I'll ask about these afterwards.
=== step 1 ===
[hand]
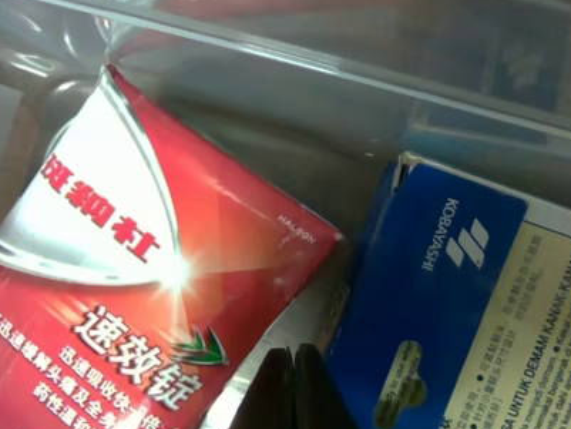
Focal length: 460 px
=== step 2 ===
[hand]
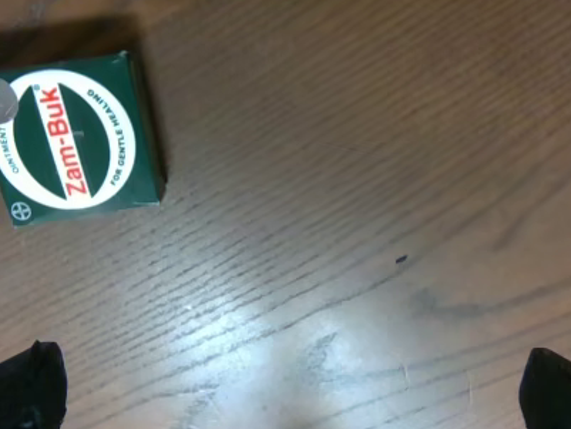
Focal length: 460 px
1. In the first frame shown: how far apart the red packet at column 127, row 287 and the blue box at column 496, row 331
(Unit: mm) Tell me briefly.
Looks like 83mm.
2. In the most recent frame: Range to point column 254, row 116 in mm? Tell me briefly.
Around 214mm.
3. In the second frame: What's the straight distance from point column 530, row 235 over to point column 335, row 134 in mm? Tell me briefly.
~126mm
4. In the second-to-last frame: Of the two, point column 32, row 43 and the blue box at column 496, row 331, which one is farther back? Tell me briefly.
It's point column 32, row 43.
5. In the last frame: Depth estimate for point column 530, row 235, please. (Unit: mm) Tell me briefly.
It's 252mm away.
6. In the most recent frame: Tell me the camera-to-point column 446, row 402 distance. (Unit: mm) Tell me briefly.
Roughly 286mm from the viewpoint.
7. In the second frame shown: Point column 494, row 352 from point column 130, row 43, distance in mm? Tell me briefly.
Around 261mm.
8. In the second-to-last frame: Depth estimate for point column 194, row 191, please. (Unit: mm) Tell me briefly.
Depth: 101mm.
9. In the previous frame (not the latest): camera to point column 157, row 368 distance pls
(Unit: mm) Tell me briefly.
Maybe 98mm.
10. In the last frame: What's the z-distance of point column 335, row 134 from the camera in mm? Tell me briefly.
Its depth is about 221mm.
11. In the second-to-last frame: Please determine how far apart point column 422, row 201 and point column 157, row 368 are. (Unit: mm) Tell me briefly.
Roughly 68mm in a straight line.
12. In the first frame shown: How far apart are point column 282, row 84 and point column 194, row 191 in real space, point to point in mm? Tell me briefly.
Straight line: 53mm.
